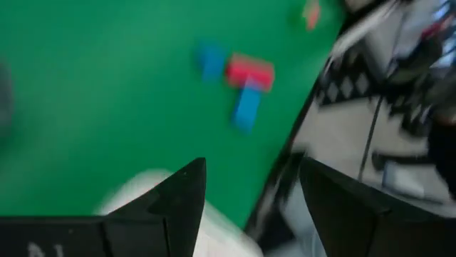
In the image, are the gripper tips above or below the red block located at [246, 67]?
Below.

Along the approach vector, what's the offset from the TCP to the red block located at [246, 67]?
Roughly 23.0 centimetres.

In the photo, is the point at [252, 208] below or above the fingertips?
Below.

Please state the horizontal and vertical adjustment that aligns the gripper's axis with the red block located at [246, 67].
Right: 1.1 centimetres; up: 2.9 centimetres.

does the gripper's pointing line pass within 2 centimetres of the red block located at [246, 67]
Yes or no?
No

